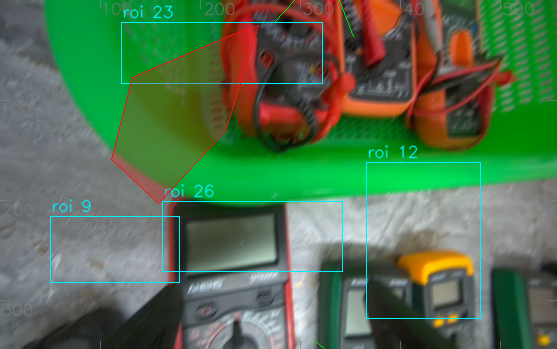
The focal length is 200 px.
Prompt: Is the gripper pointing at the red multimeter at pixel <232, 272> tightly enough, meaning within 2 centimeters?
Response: Nope

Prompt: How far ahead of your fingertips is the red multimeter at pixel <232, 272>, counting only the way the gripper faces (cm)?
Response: 2.9 centimeters

